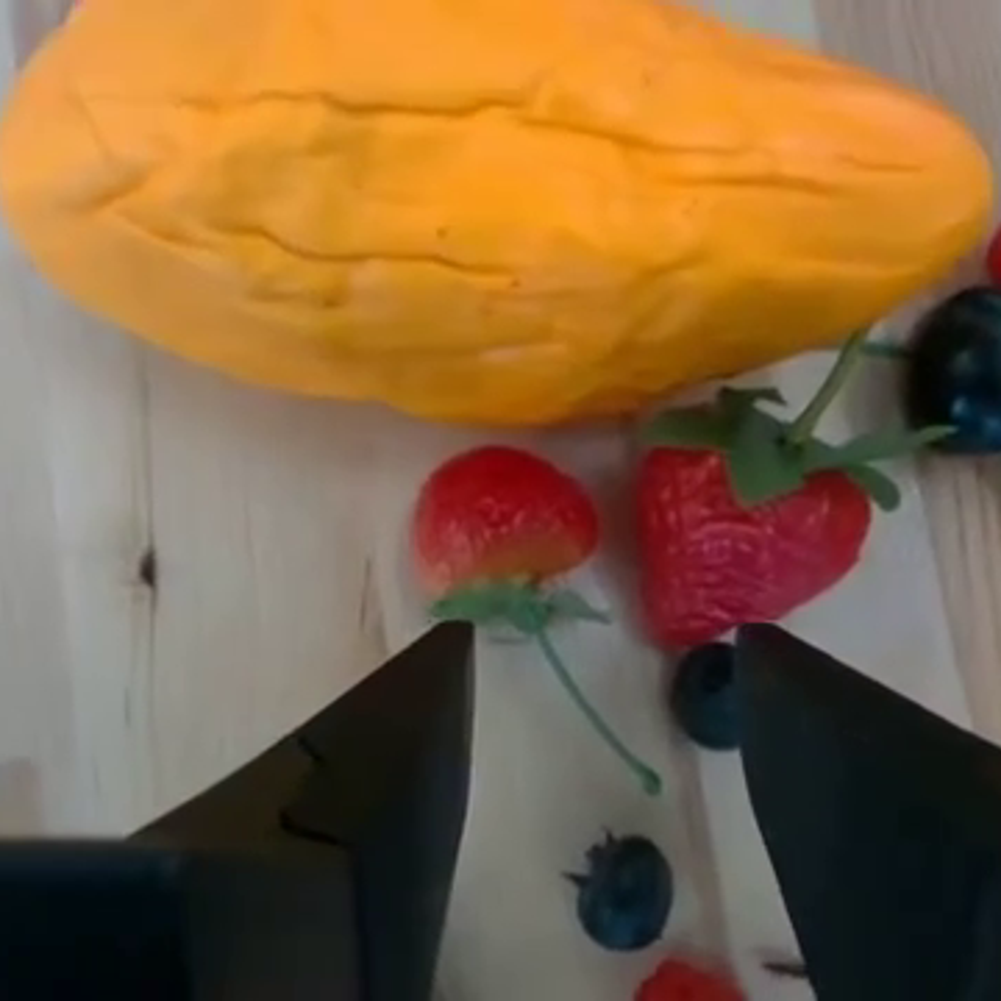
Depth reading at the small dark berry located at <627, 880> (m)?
0.123 meters
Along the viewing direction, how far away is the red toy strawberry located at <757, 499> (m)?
0.115 meters
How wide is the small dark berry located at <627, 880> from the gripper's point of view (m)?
0.013 meters
